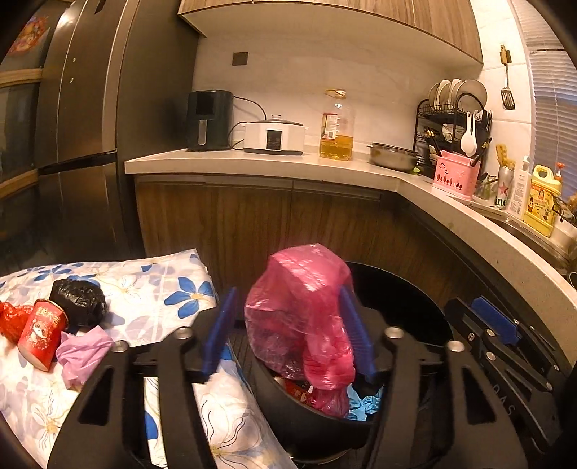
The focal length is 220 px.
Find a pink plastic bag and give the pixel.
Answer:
[303,310]

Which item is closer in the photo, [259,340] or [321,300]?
[321,300]

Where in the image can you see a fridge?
[83,144]

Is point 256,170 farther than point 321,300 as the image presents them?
Yes

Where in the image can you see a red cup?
(42, 336)

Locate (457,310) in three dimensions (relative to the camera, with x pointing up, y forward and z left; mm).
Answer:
(-51, 115, -118)

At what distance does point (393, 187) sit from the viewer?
24.93 inches

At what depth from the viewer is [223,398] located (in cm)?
18.0

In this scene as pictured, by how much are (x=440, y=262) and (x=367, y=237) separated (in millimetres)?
334

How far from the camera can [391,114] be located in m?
1.02

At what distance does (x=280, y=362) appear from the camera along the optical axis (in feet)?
0.48

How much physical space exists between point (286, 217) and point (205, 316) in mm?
639

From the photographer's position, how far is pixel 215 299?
0.34 meters

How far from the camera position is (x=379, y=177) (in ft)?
2.06

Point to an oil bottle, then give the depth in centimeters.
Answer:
[335, 126], 87.7 centimeters

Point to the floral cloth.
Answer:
(152, 289)

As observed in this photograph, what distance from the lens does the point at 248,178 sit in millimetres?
678

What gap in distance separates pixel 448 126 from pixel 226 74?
1.17 metres

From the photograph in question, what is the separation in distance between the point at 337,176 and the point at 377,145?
1.562 feet

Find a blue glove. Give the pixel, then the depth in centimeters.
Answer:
[364,404], 21.0 centimeters

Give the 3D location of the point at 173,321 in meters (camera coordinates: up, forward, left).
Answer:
(-0.121, 0.268, 0.160)

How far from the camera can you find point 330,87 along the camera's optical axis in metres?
0.99

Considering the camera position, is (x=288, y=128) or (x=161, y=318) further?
(x=288, y=128)
